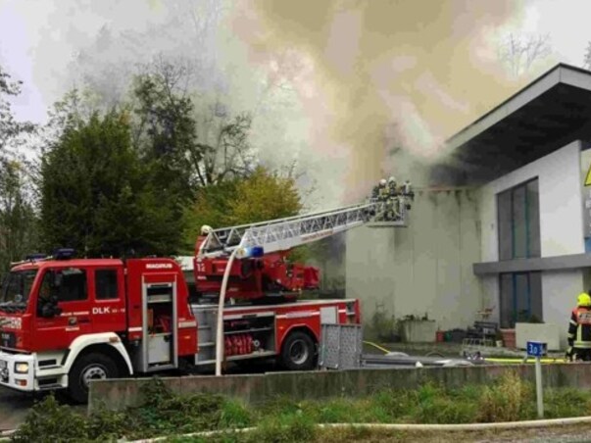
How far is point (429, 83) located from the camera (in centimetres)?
1892

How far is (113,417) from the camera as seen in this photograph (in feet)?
23.2

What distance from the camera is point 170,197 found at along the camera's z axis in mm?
24386

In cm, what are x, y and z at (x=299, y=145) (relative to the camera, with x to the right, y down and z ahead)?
(14, -260, 2318)

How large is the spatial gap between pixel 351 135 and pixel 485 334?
6.99 meters

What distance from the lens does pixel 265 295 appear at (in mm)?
13302

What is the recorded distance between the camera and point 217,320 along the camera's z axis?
39.6 feet

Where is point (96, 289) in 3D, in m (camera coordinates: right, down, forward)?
(-3.10, 1.06, 10.74)

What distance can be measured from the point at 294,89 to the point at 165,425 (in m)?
13.7

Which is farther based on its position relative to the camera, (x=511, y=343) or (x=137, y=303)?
(x=511, y=343)

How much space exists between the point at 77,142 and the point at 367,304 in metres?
9.63

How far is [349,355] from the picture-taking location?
11.8 meters

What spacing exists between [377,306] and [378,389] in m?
12.7

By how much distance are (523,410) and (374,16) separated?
39.6ft

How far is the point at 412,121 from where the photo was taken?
64.5 ft

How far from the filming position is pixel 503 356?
14471mm

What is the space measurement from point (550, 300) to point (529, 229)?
2.28m

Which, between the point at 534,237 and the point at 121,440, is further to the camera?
the point at 534,237

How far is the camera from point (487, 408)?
7.23m

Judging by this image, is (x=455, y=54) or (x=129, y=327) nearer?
(x=129, y=327)

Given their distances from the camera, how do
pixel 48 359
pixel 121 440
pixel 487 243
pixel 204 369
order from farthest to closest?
pixel 487 243 → pixel 204 369 → pixel 48 359 → pixel 121 440

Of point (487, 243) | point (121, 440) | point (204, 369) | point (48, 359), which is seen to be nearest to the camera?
point (121, 440)

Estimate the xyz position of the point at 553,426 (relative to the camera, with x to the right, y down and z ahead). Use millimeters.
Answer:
(2723, 2170, 7040)
